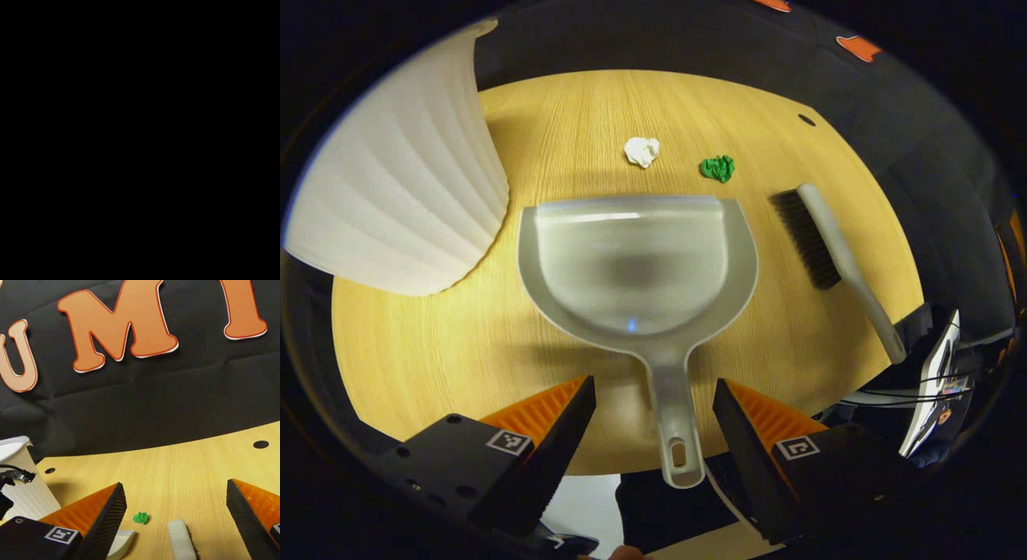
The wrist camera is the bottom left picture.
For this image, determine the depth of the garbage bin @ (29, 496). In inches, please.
roughly 14.5 in
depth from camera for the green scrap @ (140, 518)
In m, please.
roughly 0.416 m
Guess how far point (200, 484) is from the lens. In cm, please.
roughly 48.8 cm
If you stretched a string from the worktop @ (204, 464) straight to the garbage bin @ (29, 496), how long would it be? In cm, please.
roughly 48.0 cm
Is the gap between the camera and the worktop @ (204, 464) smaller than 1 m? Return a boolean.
true
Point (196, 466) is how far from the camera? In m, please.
roughly 0.568 m
